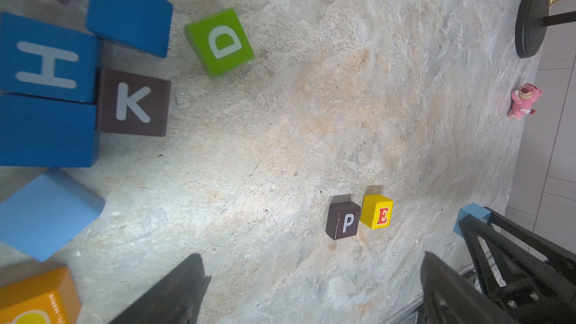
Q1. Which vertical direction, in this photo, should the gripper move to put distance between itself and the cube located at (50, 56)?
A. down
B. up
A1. A.

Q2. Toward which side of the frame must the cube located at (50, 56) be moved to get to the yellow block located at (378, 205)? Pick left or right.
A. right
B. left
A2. A.

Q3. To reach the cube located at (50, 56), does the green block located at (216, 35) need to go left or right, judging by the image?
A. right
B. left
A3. B.

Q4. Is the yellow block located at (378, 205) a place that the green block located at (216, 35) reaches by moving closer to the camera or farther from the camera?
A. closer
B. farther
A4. B.

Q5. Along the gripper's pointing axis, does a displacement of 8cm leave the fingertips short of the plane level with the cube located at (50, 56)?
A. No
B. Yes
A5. A.

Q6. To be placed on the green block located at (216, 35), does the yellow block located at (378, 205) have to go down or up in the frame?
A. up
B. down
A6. A.

